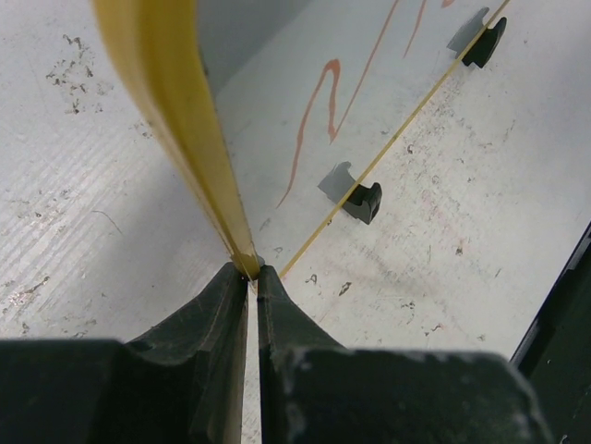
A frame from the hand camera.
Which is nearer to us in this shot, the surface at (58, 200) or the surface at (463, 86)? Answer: the surface at (58, 200)
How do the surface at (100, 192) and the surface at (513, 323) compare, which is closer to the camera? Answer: the surface at (100, 192)
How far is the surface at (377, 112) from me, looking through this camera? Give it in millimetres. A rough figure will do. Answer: 261 mm
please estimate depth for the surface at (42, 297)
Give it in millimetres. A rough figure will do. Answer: 185 mm
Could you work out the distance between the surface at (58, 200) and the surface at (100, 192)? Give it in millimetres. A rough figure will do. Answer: 20 mm
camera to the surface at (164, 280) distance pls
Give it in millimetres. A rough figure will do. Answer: 210 mm
